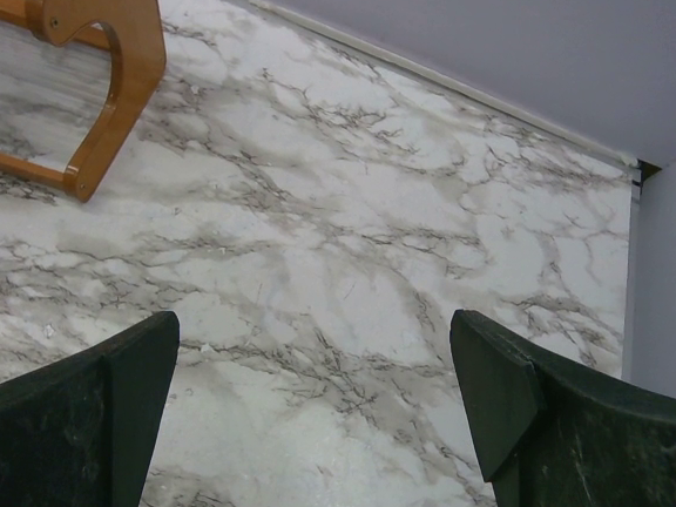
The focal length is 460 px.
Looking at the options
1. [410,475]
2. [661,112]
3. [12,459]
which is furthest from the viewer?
[661,112]

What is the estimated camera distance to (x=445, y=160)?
52.3 cm

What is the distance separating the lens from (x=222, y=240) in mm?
425

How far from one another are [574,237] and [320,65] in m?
0.351

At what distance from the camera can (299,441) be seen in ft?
1.193

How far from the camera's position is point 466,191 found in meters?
0.509

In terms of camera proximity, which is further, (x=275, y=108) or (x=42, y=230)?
(x=275, y=108)

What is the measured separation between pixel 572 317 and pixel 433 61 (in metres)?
0.347

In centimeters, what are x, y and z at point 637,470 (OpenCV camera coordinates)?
(4.0, 2.9, 6.0)

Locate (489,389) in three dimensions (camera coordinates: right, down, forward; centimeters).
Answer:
(3.7, 3.3, 11.3)

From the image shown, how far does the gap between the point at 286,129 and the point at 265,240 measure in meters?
0.135

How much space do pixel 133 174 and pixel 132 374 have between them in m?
0.370

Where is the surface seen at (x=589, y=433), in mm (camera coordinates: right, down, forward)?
(39, 28, 71)

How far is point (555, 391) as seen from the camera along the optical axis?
8.4 centimetres

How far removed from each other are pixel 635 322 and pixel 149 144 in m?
0.536

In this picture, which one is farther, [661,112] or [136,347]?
[661,112]

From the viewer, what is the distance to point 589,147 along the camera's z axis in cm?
58.2

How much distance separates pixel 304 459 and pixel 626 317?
1.208 feet

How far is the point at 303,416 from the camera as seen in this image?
37.3 cm

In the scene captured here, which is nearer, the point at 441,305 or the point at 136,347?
the point at 136,347

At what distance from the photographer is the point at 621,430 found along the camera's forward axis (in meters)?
0.063

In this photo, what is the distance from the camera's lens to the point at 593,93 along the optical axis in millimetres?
549

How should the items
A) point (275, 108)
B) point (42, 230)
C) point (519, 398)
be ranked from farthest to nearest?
1. point (275, 108)
2. point (42, 230)
3. point (519, 398)
